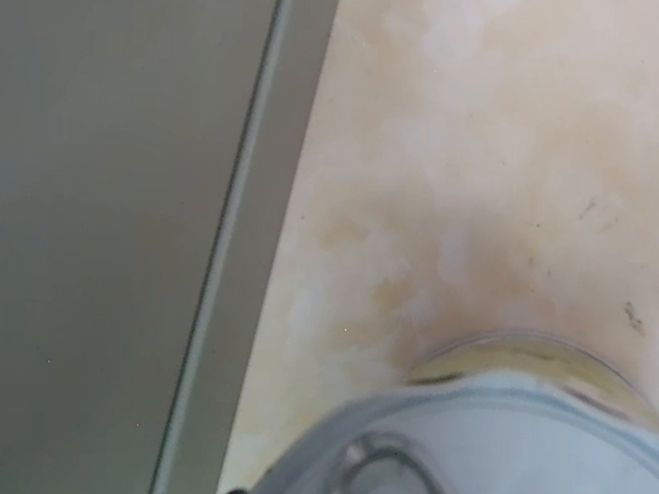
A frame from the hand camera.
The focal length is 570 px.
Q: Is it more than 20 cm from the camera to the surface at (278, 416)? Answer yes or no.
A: no
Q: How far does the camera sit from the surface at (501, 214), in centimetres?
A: 12.8 cm
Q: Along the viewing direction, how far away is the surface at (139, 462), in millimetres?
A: 127 mm
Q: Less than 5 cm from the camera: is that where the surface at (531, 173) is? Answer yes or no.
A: no
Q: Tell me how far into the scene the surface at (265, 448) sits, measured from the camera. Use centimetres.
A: 14.7 cm
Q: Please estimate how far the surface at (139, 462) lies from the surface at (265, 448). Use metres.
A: 0.029 m
